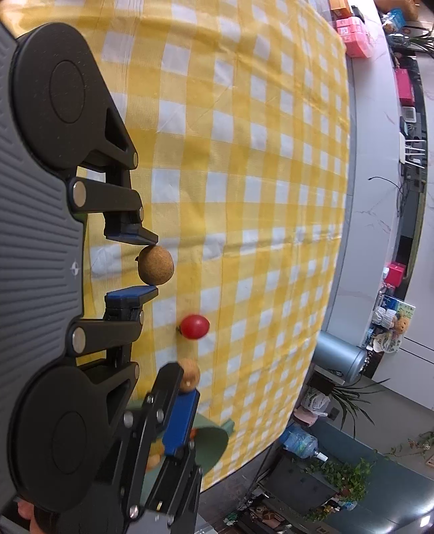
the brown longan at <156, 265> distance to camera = 14.8 cm
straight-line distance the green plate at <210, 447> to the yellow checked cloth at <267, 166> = 38.1 cm
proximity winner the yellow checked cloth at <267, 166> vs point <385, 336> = The yellow checked cloth at <267, 166>
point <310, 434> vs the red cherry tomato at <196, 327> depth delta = 176.2 cm
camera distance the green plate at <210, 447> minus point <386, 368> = -127.1 cm
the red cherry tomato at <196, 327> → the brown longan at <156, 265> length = 12.6 cm
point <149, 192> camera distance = 20.2 cm
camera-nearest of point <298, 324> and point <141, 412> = Point <141, 412>
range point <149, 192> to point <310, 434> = 278.2 cm
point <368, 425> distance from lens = 166.3 cm
